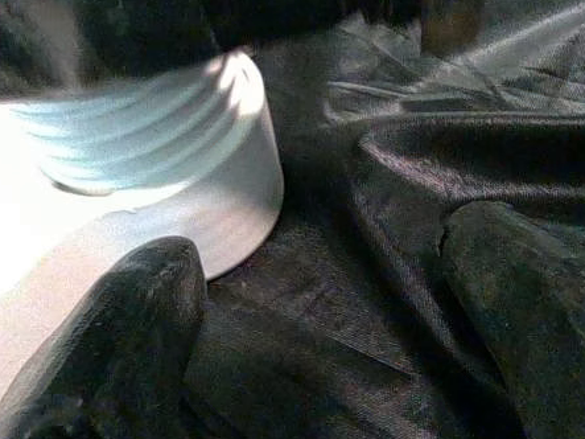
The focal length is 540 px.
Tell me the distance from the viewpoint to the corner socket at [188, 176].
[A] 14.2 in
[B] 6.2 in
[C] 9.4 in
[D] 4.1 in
[D]
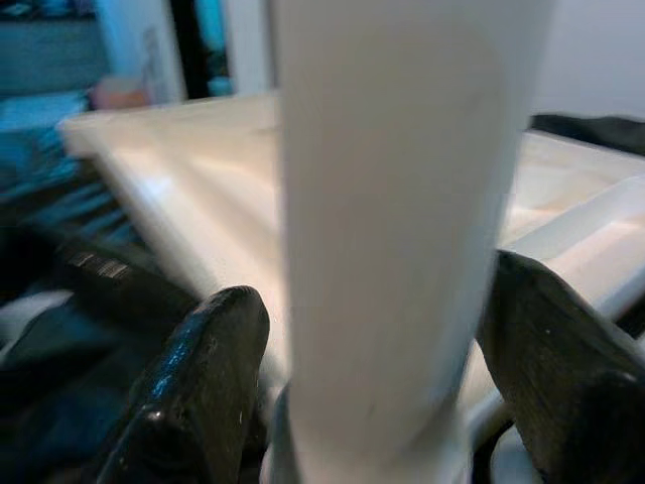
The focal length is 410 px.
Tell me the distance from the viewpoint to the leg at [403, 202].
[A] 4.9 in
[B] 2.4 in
[B]
